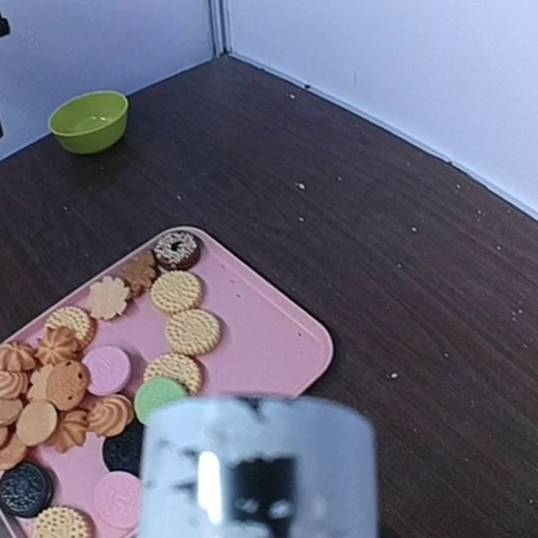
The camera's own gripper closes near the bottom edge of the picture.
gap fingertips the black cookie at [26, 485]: 30.0 centimetres
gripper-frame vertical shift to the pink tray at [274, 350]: 13.1 centimetres down
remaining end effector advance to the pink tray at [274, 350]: 27.1 centimetres
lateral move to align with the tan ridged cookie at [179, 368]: 6.7 centimetres to the left
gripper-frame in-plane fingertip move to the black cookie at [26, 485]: 18.1 centimetres to the left, 18.6 centimetres down
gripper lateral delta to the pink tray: 1.1 centimetres to the right
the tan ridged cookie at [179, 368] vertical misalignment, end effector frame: 13.5 centimetres down
